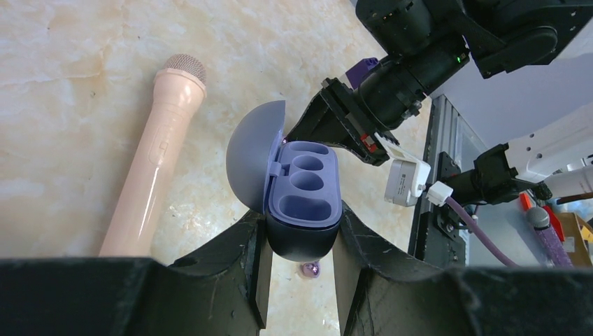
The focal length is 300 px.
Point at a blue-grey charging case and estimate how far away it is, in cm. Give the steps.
Pixel: (282, 178)
Edges: (245, 115), (333, 244)
Size in pixels = sqrt((333 - 245)**2 + (244 - 115)**2) = 156 px
True size ~ 6.1 cm
Distance from the camera = focal length * true size / size in pixels = 300 * 6.1 / 156 = 11.7 cm
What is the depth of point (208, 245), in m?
0.089
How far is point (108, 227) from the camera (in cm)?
24.1
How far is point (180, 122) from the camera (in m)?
0.278
